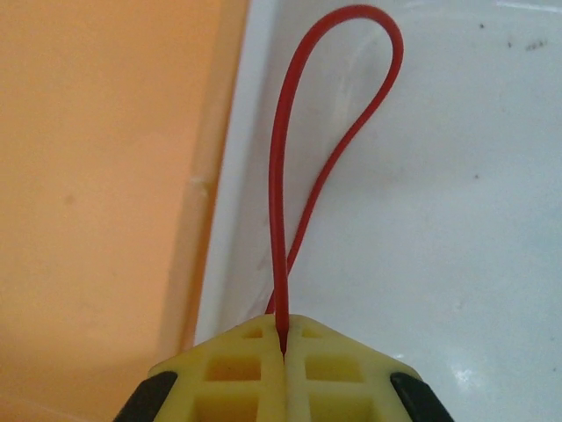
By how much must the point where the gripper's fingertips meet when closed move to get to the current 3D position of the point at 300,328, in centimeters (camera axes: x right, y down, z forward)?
(0.4, -0.6, -1.2)

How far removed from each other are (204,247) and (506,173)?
117 mm

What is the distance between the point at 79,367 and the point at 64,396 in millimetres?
18

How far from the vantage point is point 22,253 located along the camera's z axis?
15.7 cm

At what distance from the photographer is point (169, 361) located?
0.225 feet

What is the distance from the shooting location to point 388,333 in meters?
0.14

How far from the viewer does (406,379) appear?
0.06 m

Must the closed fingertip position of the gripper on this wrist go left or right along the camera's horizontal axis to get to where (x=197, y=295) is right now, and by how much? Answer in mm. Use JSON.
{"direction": "left", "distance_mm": 36}

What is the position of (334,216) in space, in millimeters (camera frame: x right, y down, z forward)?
(21, 2, 133)

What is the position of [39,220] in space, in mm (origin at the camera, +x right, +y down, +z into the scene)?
(-108, 4, 153)

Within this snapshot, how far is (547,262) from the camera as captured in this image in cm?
12.3

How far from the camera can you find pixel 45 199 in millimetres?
152

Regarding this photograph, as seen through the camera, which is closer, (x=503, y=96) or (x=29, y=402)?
(x=503, y=96)

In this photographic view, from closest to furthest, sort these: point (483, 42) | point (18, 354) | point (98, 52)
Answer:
point (483, 42) < point (98, 52) < point (18, 354)

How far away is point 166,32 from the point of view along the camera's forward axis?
13.2 centimetres

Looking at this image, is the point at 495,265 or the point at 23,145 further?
the point at 23,145

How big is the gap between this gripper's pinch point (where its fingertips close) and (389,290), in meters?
0.06

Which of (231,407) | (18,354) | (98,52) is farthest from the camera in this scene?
(18,354)

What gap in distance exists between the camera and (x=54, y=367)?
162 mm

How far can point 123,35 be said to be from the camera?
0.14m

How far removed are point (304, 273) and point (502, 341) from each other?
0.08m

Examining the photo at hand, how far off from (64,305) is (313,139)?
0.442 ft

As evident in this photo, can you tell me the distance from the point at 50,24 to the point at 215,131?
82 millimetres

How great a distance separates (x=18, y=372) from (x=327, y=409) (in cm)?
17.7

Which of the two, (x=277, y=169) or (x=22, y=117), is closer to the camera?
(x=277, y=169)

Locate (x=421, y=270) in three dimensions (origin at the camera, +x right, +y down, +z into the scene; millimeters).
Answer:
(54, 23, 131)

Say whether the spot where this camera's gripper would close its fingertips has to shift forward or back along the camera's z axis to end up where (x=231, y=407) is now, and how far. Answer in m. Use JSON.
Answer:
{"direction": "back", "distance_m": 0.033}
